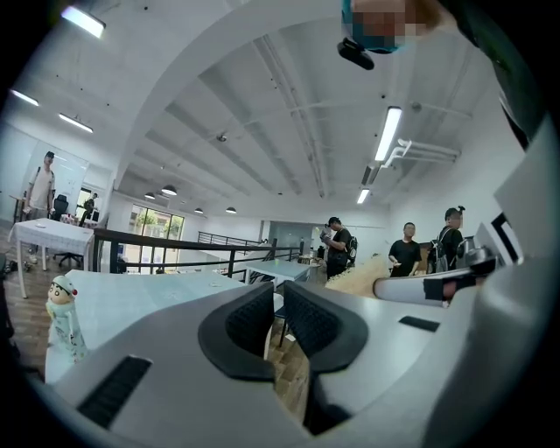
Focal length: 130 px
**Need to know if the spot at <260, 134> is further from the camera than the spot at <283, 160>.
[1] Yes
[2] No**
2

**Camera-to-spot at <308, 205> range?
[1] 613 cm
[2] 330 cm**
1

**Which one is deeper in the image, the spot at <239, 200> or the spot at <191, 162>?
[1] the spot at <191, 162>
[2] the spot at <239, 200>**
2

